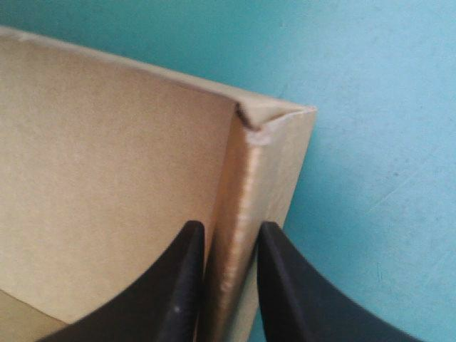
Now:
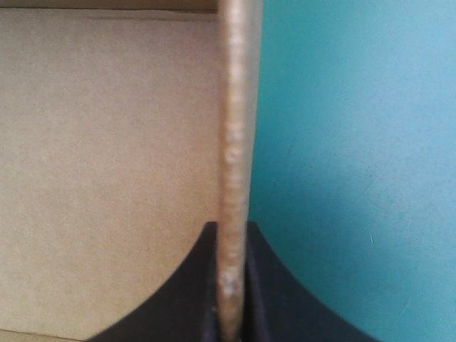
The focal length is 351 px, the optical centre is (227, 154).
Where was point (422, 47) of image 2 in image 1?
out of view
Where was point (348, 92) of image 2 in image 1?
[377, 23]
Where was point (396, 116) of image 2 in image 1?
[453, 79]
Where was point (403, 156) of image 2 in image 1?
[453, 149]
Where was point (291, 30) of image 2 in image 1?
out of view
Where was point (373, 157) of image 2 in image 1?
[403, 145]
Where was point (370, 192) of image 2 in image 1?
[388, 201]
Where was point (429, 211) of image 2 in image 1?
out of view
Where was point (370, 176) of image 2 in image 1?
[394, 175]
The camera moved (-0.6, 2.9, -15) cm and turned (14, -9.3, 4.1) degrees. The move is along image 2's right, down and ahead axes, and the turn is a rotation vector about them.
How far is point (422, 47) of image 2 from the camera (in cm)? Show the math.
Match in image 1: out of view, so can't triangulate
Depth by eye ≈ 32.3 cm
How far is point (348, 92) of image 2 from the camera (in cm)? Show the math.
Match in image 1: (377, 23)
Lens distortion: small
Without the rotation = (377, 23) rotated by (-14, 9.3, -4.1) degrees = (430, 95)
Disparity in x = 430 - 348 = 82 px
Pixels from centre = 430 - 227 = 203 px
Depth = (focal length × move right - pixels from centre × move ahead) / disparity = (351 × (-0.6) - 203 × (-15)) / 82 = (-210.6 - (-3045)) / 82 = 2834.4 / 82 = 34.6 cm
